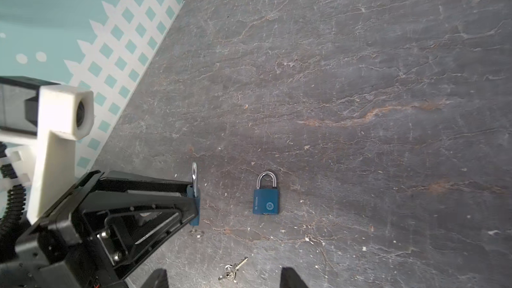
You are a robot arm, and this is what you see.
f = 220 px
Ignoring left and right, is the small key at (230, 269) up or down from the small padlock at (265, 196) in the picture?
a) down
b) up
a) down
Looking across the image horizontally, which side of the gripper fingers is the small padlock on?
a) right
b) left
a) right
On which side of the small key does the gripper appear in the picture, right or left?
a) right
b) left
b) left
